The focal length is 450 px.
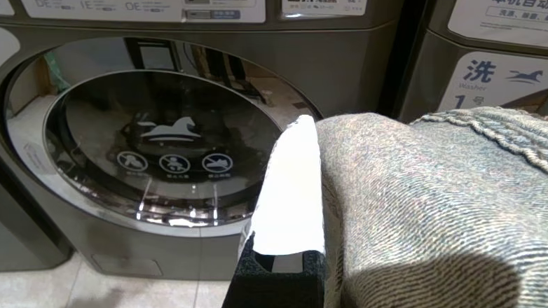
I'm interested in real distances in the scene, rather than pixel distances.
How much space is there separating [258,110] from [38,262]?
86.5cm

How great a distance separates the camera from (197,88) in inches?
26.34

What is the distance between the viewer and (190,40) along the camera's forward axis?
579 mm

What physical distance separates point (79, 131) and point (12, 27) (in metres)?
0.225

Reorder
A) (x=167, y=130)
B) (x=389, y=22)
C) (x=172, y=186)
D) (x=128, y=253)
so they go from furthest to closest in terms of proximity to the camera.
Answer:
1. (x=128, y=253)
2. (x=172, y=186)
3. (x=167, y=130)
4. (x=389, y=22)

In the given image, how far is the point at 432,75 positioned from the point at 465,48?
0.068m

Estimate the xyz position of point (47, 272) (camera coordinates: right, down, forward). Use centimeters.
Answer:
(-61.9, 32.5, 128.3)

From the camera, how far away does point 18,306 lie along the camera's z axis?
1.230 meters

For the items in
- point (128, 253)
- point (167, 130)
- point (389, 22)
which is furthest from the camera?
point (128, 253)

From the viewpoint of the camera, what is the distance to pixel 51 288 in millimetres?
1258

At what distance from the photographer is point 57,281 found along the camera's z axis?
4.169 ft

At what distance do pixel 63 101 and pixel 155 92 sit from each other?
5.65 inches

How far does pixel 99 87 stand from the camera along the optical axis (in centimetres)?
67.3

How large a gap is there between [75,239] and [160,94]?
56.9 cm

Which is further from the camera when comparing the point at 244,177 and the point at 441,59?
the point at 244,177

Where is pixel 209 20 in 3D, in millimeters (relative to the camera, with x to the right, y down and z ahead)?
(-77, -161, 552)

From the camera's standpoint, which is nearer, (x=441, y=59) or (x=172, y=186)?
(x=441, y=59)

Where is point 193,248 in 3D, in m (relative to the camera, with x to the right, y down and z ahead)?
(-0.187, 0.220, 1.076)

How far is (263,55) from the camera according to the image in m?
0.599

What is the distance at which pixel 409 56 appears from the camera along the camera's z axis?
0.631 metres

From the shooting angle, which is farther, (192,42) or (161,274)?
(161,274)

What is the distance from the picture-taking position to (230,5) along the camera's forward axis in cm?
53.5

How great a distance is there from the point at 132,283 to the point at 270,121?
773mm
